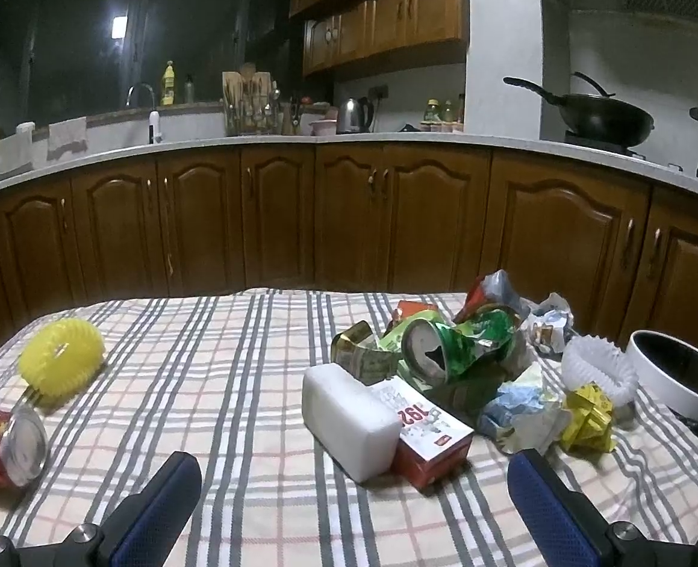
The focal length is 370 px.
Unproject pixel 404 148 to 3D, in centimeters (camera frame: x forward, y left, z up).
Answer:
(124.3, -18.5, 47.3)

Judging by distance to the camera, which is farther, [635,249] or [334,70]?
[334,70]

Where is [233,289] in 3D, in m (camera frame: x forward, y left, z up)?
(1.606, 0.501, -0.015)

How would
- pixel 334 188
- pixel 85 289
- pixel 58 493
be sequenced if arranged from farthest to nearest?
pixel 334 188 > pixel 85 289 > pixel 58 493

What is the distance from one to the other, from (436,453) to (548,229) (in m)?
0.832

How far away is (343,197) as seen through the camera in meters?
1.551

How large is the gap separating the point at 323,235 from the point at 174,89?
1.171 meters

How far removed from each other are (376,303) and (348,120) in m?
1.400

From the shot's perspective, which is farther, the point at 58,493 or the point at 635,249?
the point at 635,249

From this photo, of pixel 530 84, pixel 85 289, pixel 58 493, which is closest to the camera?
pixel 58 493

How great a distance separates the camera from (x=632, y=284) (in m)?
0.718

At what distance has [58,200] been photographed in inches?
42.89

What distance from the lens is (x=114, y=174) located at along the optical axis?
47.33 inches

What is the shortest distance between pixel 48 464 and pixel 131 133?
177.9cm

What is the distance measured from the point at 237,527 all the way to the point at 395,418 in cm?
14.2

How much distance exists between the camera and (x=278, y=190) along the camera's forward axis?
5.266ft

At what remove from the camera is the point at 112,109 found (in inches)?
59.22

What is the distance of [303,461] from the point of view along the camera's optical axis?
0.930 feet

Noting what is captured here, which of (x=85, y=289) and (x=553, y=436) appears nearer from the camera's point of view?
(x=553, y=436)

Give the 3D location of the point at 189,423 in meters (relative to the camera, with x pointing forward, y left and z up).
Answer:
(0.321, 0.155, -0.128)

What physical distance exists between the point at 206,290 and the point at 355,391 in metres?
1.390

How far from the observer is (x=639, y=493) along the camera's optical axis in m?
0.209

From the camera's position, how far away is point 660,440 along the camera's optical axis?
26.1 cm
